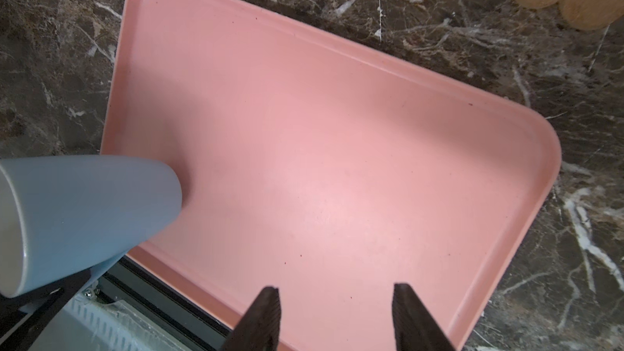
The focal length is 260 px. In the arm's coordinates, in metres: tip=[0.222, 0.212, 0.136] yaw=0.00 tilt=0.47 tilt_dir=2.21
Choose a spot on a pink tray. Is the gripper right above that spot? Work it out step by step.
Pink tray: at (361, 174)
Spot straight below the gripper: (378, 203)
Offset right in the image ≈ -0.014 m
Offset up in the image ≈ 0.021 m
Image right, in the arm's axes = (cos(yaw), sin(yaw)) = (cos(0.00), sin(0.00)) = (1.000, 0.000)
Image up, in the arm's axes = (-sin(yaw), cos(yaw)) = (0.000, 1.000)
Move = offset right × image right + offset up × image up = -0.014 × (1.000, 0.000) + 0.021 × (0.000, 1.000) = (-0.014, 0.021) m
Goal = tip + move = (0.222, 0.212) + (-0.014, 0.021) = (0.208, 0.233) m
Length of the move = √((-0.014)² + 0.021²) = 0.025 m
Lined up (within 0.02 m)? 0.025 ≥ 0.02, so no
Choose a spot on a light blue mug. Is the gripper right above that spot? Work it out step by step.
Light blue mug: at (64, 211)
Spot straight below the gripper: (378, 203)
Offset right in the image ≈ -0.195 m
Offset up in the image ≈ 0.005 m (measured parallel to the ground, though from here the point appears below the landing spot)
Image right, in the arm's axes = (cos(yaw), sin(yaw)) = (cos(0.00), sin(0.00)) = (1.000, 0.000)
Image up, in the arm's axes = (-sin(yaw), cos(yaw)) = (0.000, 1.000)
Move = offset right × image right + offset up × image up = -0.195 × (1.000, 0.000) + 0.005 × (0.000, 1.000) = (-0.195, 0.005) m
Goal = tip + move = (0.222, 0.212) + (-0.195, 0.005) = (0.027, 0.217) m
Length of the move = √((-0.195)² + 0.005²) = 0.195 m
Lined up (within 0.02 m)? 0.195 ≥ 0.02, so no
